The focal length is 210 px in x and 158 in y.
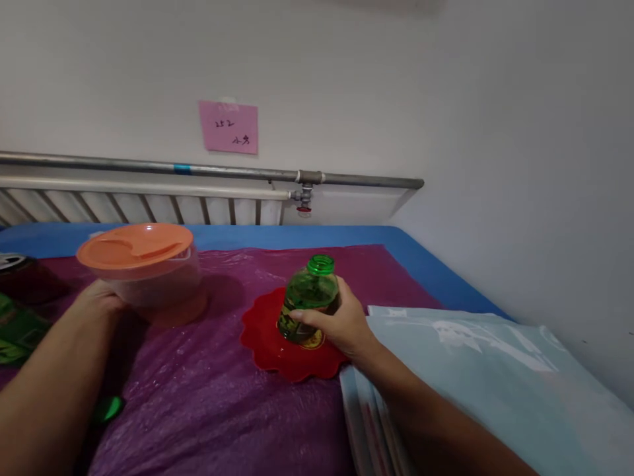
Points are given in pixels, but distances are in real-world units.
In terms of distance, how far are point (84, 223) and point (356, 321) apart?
3.013 ft

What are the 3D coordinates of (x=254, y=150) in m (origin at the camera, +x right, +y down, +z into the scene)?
(-0.182, -0.337, 0.593)

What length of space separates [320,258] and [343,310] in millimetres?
99

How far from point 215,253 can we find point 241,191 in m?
0.263

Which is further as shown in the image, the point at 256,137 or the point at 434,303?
the point at 256,137

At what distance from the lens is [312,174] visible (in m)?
0.617

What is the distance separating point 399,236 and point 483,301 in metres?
0.359

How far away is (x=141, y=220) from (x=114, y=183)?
6.80 inches

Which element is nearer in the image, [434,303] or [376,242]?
[434,303]

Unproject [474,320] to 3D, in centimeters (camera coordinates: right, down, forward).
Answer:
(28.5, 20.2, 41.1)

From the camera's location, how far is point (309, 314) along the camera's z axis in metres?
0.241

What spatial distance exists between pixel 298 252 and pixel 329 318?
13.31 inches

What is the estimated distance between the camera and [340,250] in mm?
630

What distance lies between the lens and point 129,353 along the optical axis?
282 millimetres

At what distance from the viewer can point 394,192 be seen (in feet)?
2.661

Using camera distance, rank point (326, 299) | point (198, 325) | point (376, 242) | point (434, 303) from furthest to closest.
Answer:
point (376, 242), point (434, 303), point (198, 325), point (326, 299)

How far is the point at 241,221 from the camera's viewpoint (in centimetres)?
72.2

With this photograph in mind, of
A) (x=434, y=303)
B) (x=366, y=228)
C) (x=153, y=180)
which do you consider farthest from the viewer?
(x=366, y=228)

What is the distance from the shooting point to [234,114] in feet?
1.716

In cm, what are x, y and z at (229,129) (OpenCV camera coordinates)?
(-23.2, -38.4, 53.7)

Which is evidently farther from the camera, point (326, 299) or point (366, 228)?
point (366, 228)

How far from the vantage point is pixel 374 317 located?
402mm

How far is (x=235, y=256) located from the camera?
521 millimetres
